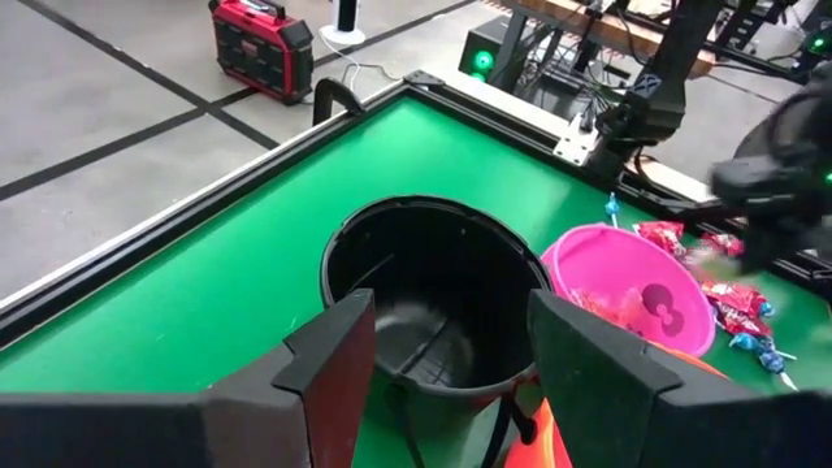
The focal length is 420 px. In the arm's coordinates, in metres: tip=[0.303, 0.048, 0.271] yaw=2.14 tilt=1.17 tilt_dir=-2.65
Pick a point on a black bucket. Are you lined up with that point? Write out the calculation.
Black bucket: at (429, 293)
Spot straight below the gripper: below the image
Error right in the image: about 0.046 m
Error up in the image: about 0.205 m
Image right, in the arm's axes = (cos(yaw), sin(yaw)) = (cos(2.14), sin(2.14)) = (-0.539, 0.842)
Image up, in the arm's axes = (-sin(yaw), cos(yaw)) = (-0.842, -0.539)
Move = error right * image right + error up * image up = 0.046 * (-0.539, 0.842) + 0.205 * (-0.842, -0.539) = (-0.197, -0.072) m
New position = tip + move = (0.303, 0.048) + (-0.197, -0.072) = (0.106, -0.024) m
Distance to move = sqrt((-0.197)^2 + (-0.072)^2) = 0.210 m
Lined up (within 0.02 m)? 0.210 >= 0.02, so no
